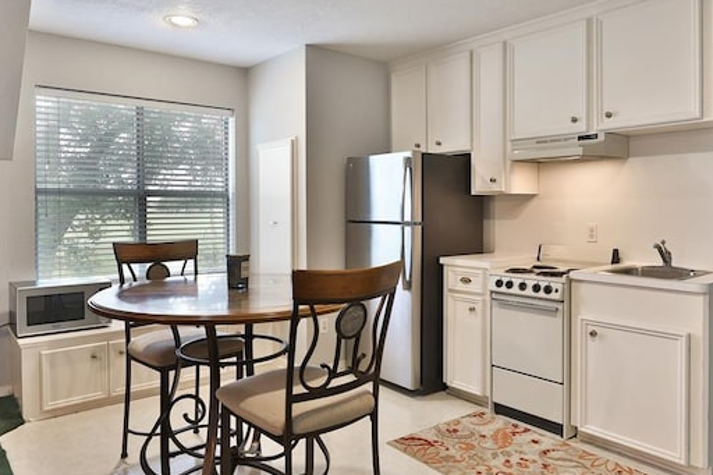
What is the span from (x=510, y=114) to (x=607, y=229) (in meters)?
0.93

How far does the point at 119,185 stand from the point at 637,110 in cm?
339

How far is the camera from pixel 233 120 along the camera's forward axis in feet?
14.6

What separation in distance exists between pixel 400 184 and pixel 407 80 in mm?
1060

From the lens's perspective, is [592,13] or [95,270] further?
[95,270]

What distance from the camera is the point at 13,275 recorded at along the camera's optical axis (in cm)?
353

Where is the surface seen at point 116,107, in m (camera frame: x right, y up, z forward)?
(-1.73, 0.94, 3.92)

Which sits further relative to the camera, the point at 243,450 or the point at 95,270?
the point at 95,270

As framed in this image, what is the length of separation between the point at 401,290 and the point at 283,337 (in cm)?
109

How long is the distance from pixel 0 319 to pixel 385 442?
2.53 metres

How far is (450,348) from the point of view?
361cm

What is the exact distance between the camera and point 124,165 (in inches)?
157

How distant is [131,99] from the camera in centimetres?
395

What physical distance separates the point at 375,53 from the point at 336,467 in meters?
2.84

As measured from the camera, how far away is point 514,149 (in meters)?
3.46

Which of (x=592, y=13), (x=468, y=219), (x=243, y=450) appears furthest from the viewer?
(x=468, y=219)

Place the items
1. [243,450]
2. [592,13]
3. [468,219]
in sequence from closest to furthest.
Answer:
[243,450] < [592,13] < [468,219]

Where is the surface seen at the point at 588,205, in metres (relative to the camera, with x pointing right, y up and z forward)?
(1.46, 0.20, 3.47)

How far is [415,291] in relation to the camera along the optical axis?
3565 millimetres

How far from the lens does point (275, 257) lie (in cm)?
418

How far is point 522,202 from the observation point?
3.81 metres

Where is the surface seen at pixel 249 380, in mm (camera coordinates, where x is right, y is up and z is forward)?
(-398, -534, 2073)

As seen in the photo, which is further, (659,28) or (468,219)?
(468,219)
